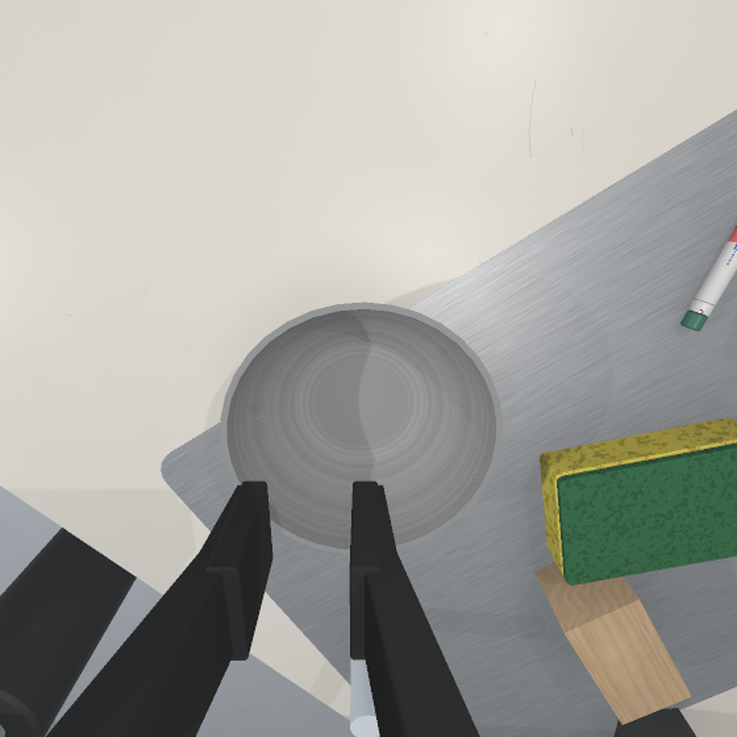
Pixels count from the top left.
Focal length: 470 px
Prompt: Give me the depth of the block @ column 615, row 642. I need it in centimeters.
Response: The camera is 26.9cm from the block @ column 615, row 642.

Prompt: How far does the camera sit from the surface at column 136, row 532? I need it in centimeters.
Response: 29.0cm or so.

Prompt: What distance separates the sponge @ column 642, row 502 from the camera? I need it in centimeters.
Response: I'd say 25.4cm.

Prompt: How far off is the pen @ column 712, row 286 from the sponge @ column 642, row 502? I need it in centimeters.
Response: Looks like 11.9cm.

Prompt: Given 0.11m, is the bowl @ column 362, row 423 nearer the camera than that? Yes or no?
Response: no

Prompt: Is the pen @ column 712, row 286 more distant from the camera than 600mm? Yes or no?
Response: no

